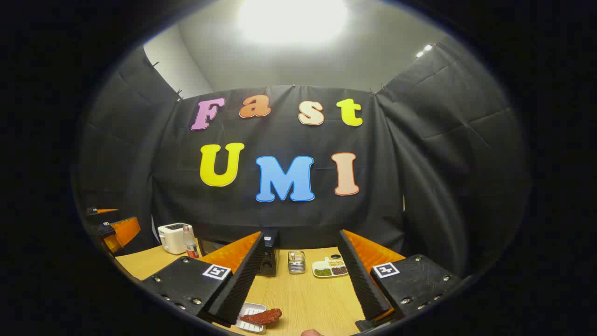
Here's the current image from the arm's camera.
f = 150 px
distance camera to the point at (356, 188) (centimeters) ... 88.6
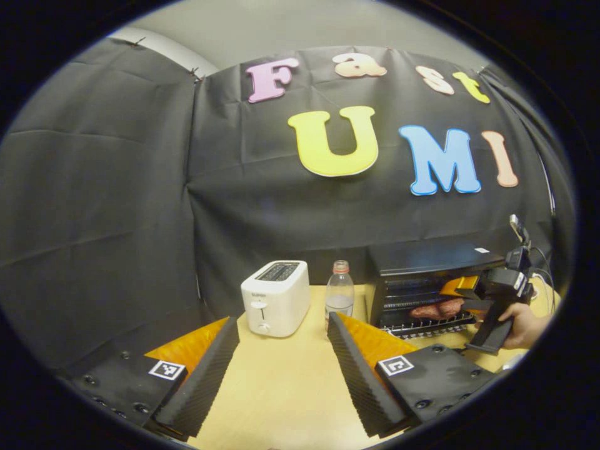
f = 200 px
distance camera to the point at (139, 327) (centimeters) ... 42.5
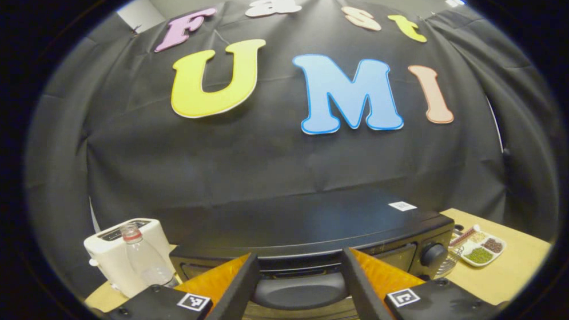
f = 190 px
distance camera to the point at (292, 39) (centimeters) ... 54.6
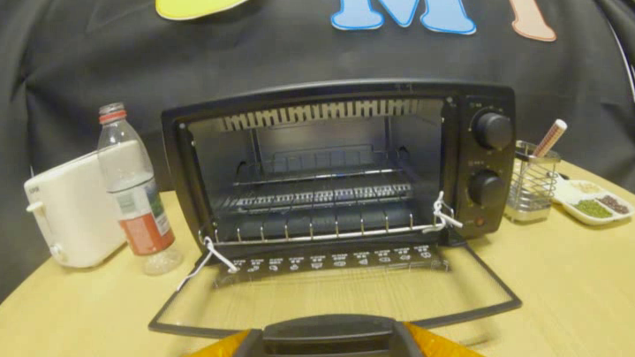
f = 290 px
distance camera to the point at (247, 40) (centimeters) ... 54.0
